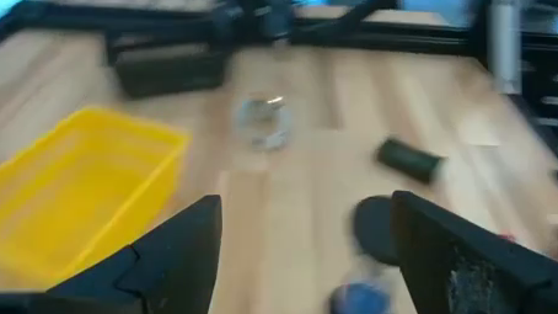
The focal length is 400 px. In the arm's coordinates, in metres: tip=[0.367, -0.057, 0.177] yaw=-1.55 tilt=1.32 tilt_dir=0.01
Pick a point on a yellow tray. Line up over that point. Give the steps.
Yellow tray: pixel (68, 202)
Where the gripper would land: below the picture
Error right in the picture ~ -0.182 m
Error up in the picture ~ 0.174 m
Picture right, in the arm's axes = (cos(yaw), sin(yaw)) = (cos(-1.55), sin(-1.55)) = (0.021, -1.000)
Picture up, in the arm's axes = (-sin(yaw), cos(yaw)) = (1.000, 0.021)
Move = error right * picture right + error up * picture up = -0.182 * (0.021, -1.000) + 0.174 * (1.000, 0.021) = (0.170, 0.186) m
Goal = tip + move = (0.367, -0.057) + (0.170, 0.186) = (0.537, 0.129) m
Length of the move = sqrt(0.170**2 + 0.186**2) = 0.252 m
Lined up before moving (within 0.02 m)? 0.252 >= 0.02, so no
